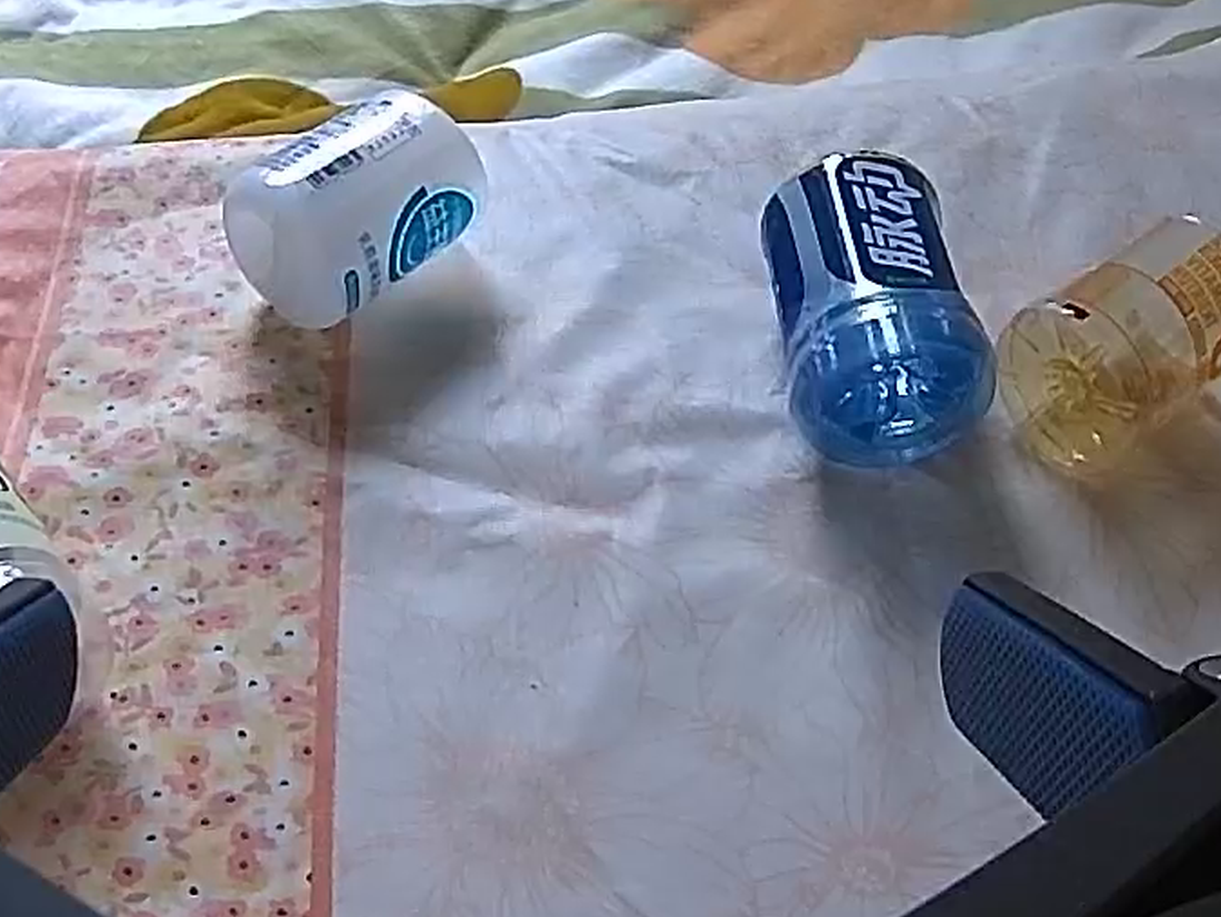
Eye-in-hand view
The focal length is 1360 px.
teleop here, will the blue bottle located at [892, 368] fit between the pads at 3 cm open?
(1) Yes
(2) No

2

